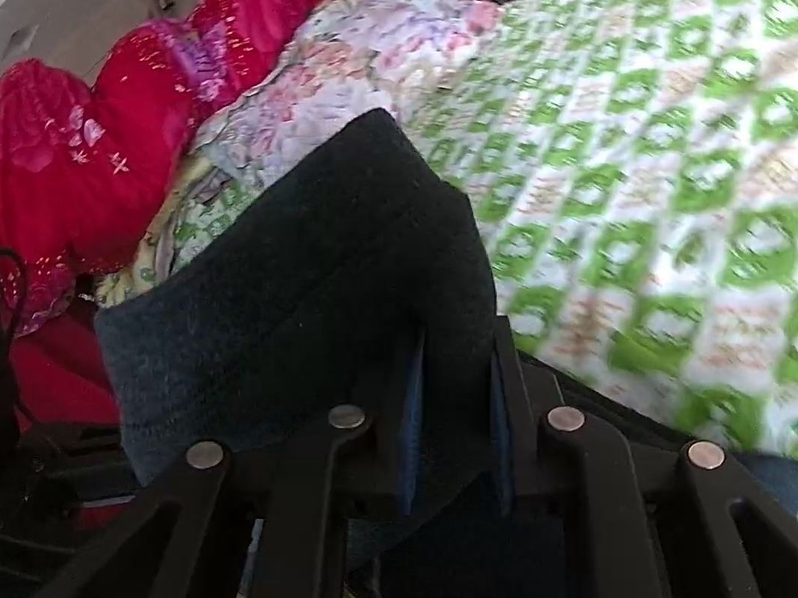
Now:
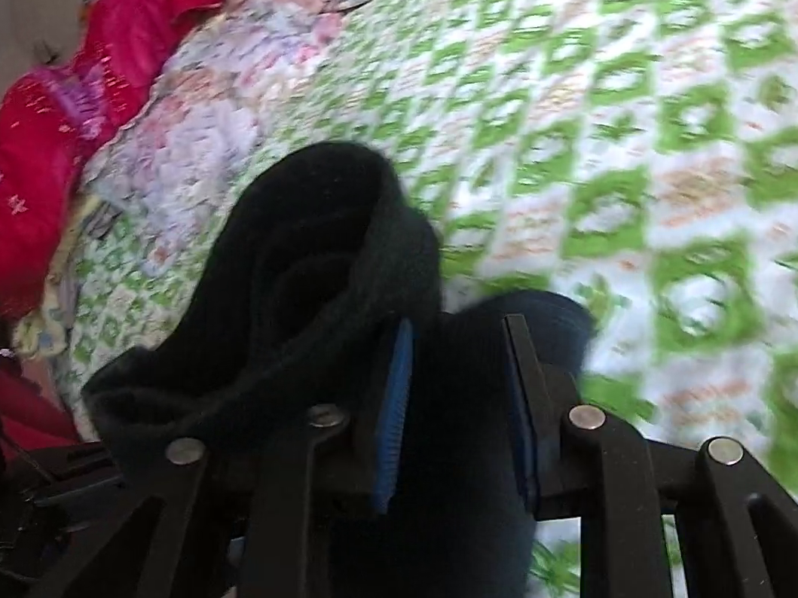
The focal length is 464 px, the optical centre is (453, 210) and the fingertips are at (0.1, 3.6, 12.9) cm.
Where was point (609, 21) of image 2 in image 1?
out of view
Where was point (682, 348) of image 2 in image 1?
out of view
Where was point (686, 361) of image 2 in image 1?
out of view
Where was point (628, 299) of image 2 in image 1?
out of view
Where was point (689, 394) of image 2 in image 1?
out of view
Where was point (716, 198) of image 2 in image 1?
out of view
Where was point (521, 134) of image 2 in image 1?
[733, 209]
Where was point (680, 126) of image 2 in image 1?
out of view
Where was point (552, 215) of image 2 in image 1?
[769, 324]
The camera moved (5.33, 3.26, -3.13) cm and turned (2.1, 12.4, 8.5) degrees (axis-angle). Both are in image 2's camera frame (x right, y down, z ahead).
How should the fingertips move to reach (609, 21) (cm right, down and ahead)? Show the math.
In image 1: out of view, so can't triangulate
Estimated depth ≈ 27.1 cm
Right of the camera ≈ 10.2 cm
Down from the camera ≈ -12.2 cm
From the fingertips = (right, down, depth) − fingertips = (10.2, -12.2, 27.1) − (0.1, 3.6, 12.9) = (10.1, -15.8, 14.2) cm
Between the fingers? no
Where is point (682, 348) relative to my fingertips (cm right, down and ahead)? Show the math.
In image 1: out of view, so can't triangulate
Estimated depth ≈ 12.9 cm
Right of the camera ≈ 7.2 cm
Down from the camera ≈ 4.4 cm
From the fingertips = (right, down, depth) − fingertips = (7.2, 4.4, 12.9) − (0.1, 3.6, 12.9) = (7.1, 0.8, 0.0) cm
Between the fingers? no
